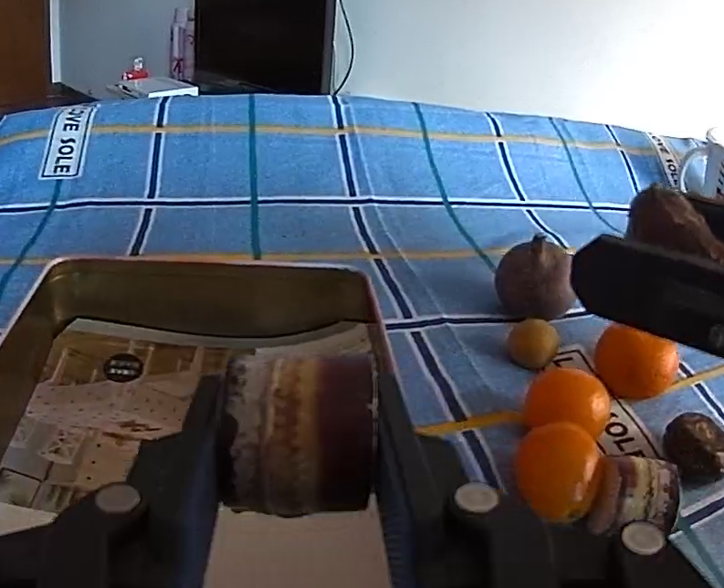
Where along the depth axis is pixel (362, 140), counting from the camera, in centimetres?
46.6
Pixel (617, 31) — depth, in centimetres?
113.5
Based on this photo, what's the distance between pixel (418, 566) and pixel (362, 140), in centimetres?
42.8
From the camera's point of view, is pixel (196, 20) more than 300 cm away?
no
